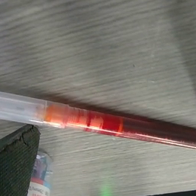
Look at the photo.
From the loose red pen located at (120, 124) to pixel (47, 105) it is 3.5 cm.
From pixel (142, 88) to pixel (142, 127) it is 2.8 cm.
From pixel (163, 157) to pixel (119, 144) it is 3.8 cm.
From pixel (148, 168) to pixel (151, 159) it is 2.0 cm.
